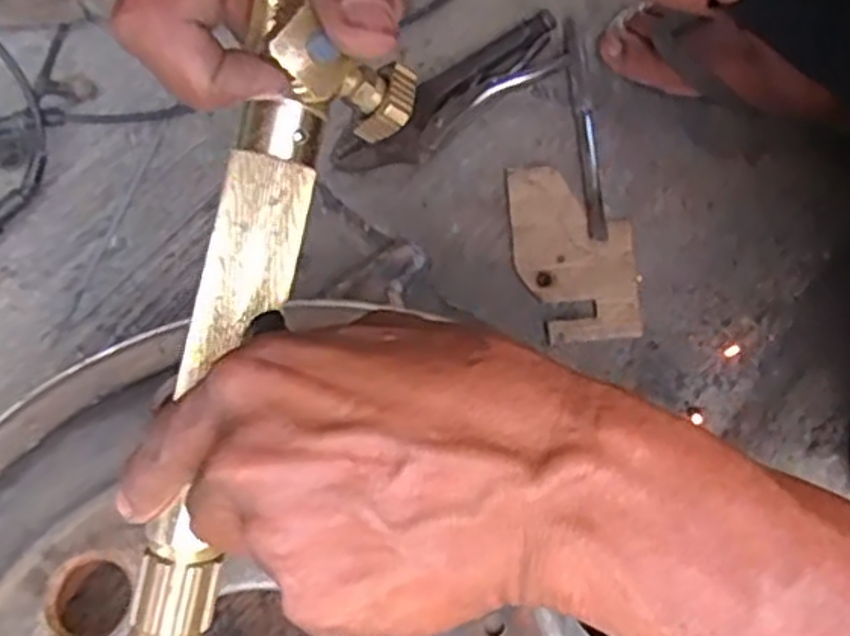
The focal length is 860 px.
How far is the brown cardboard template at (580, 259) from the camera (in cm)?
65.7
